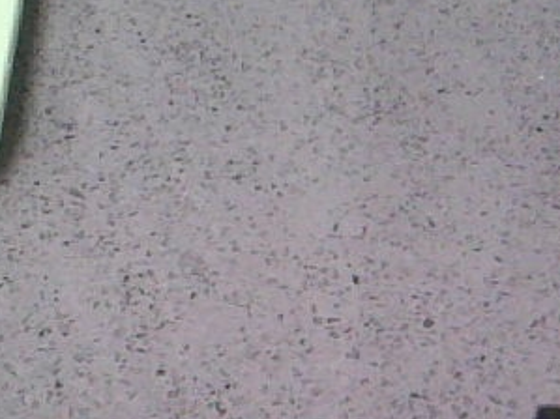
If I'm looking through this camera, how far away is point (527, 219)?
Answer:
0.299 meters.
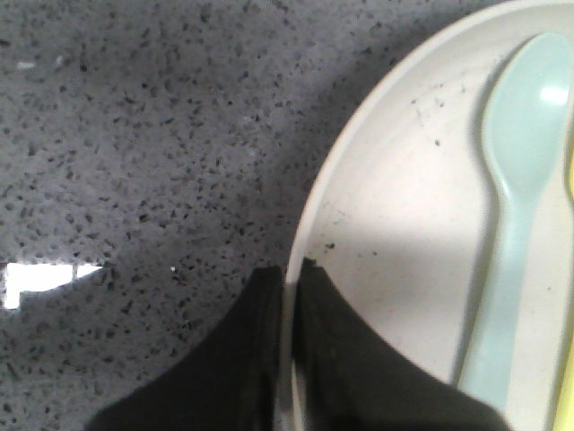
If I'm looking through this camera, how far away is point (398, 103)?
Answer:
0.143 meters.
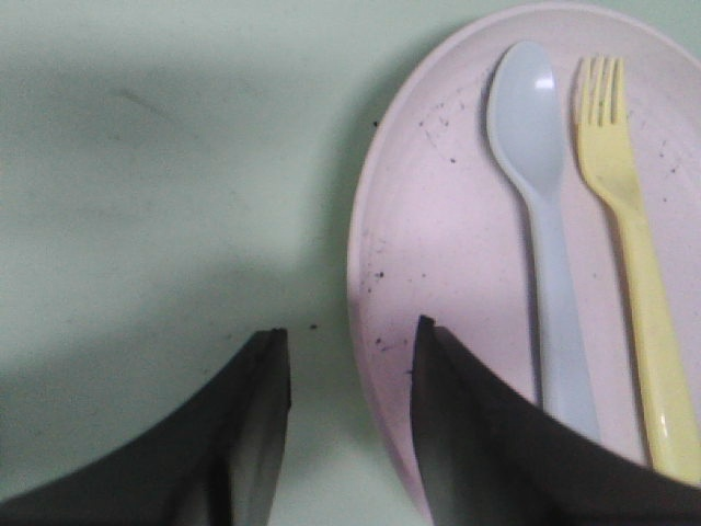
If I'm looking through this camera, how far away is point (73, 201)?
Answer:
0.138 meters.
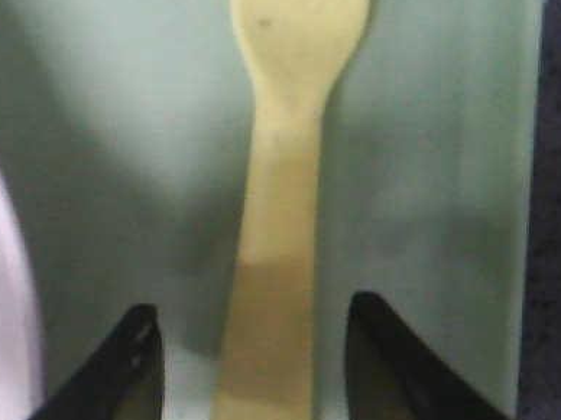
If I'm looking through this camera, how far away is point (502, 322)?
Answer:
0.140 meters.
